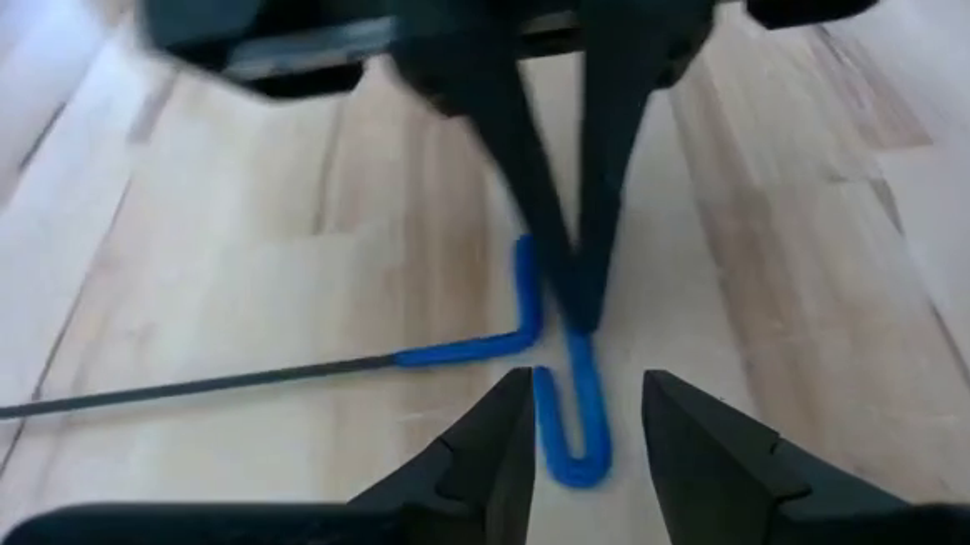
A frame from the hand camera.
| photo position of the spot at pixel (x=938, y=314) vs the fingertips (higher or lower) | higher |
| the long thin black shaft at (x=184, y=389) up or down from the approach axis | down |
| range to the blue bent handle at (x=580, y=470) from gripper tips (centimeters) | 3.2 |
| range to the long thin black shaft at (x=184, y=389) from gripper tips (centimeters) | 11.9 |
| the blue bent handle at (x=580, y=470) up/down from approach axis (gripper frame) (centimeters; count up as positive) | -2.9 |
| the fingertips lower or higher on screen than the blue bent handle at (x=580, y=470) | higher |
